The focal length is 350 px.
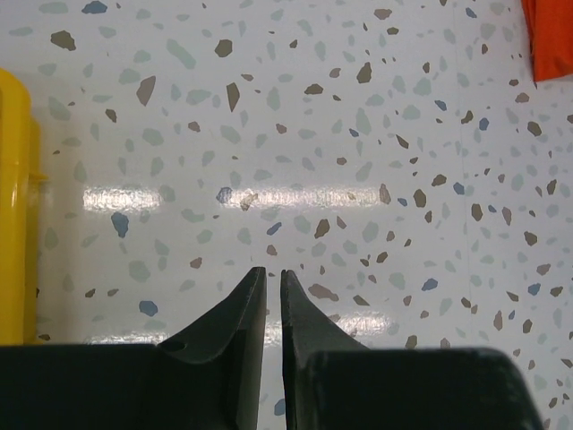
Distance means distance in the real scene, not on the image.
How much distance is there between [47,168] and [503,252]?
446 millimetres

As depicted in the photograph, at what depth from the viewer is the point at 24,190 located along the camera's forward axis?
223mm

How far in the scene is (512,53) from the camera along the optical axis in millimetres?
399

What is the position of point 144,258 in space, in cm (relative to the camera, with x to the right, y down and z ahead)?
(-12.3, 3.4, 29.0)

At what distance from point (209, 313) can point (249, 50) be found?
292mm

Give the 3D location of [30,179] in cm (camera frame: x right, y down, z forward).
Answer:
(-19.7, -2.9, 26.0)

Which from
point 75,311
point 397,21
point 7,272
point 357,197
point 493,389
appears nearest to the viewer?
point 493,389

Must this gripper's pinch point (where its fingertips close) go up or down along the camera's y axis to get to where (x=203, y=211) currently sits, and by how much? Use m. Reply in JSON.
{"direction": "up", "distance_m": 0.030}

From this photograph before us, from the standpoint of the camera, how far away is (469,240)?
0.369 metres

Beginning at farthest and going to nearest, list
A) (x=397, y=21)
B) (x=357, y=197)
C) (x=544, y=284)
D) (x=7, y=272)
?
(x=544, y=284) → (x=397, y=21) → (x=357, y=197) → (x=7, y=272)

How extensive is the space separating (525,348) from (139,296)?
1.317 feet

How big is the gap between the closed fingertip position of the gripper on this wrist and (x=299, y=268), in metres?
0.176

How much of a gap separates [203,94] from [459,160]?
27.0 cm

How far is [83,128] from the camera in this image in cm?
28.4

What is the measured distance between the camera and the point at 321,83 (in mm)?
338

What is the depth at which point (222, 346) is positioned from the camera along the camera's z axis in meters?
0.071

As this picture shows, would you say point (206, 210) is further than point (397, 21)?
No

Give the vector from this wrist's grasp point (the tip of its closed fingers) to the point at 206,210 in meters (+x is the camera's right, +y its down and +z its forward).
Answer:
(-0.067, -0.030, 0.156)

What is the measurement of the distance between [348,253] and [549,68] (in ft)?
1.088

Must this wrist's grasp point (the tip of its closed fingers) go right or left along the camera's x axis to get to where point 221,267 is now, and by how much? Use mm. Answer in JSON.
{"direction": "left", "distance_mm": 54}

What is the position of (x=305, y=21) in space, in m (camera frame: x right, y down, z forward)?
(0.013, -0.191, 0.338)

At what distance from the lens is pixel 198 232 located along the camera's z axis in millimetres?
302

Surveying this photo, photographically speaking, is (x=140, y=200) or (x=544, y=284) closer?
(x=140, y=200)

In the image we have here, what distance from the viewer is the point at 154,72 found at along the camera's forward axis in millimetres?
301

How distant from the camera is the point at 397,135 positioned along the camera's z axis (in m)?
0.355

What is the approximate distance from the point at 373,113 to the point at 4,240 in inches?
12.48
